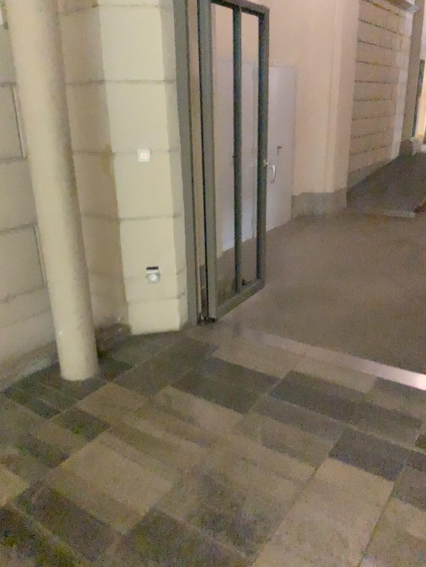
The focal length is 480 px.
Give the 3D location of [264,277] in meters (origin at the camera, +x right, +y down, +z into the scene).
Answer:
(0.46, -0.05, 4.36)

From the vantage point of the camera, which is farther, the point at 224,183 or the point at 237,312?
the point at 224,183

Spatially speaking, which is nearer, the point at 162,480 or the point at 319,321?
the point at 162,480

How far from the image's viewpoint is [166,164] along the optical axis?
2.97 meters

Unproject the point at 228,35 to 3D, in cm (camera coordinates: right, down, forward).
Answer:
(14, -232, 449)

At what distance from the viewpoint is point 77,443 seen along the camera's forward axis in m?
2.25

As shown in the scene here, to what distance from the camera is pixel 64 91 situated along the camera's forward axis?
2.42m

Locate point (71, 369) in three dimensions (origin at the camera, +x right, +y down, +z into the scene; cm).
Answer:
(-82, 50, 273)

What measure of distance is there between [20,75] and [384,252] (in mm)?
3812

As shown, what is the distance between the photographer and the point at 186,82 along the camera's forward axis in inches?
115

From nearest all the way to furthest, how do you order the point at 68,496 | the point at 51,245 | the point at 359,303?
the point at 68,496 → the point at 51,245 → the point at 359,303

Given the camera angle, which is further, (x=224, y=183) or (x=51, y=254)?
(x=224, y=183)

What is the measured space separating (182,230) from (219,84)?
1.96 meters

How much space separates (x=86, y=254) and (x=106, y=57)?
1.24 meters

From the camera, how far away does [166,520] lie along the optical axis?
5.96 ft

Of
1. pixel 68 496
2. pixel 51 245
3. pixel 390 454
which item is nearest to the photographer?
pixel 68 496

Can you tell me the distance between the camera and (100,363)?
2.93 metres

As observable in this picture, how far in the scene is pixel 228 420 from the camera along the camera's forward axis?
2381 mm

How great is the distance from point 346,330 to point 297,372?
0.70 meters

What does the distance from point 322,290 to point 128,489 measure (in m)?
2.54

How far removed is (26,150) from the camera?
2.51 m

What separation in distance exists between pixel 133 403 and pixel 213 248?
4.92ft

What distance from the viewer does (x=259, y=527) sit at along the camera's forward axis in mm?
1772
